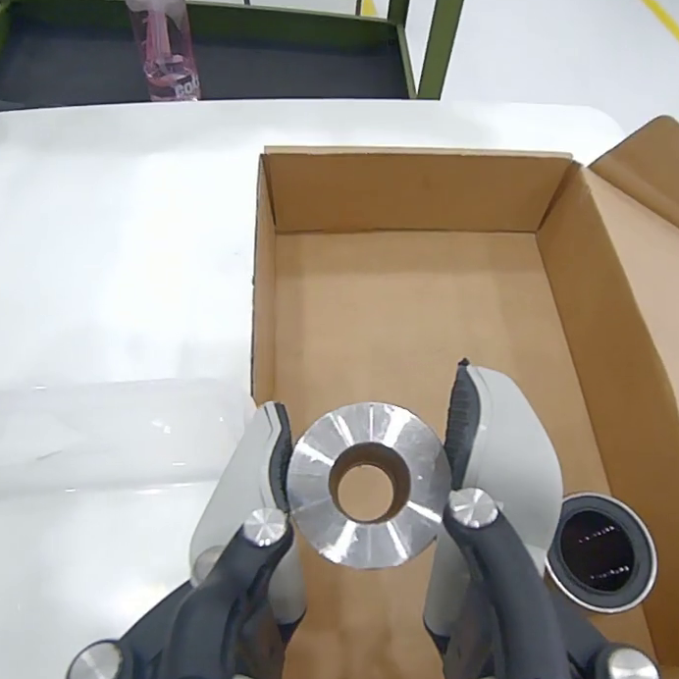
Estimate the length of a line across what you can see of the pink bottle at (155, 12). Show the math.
Physical span ≈ 7.2 cm
Edge pixels: (131, 17), (186, 6)
Span in pixels = √((186 - 131)² + (17 - 6)²) = 56 px
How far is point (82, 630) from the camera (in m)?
0.230
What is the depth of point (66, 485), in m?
0.253
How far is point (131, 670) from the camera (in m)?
0.069
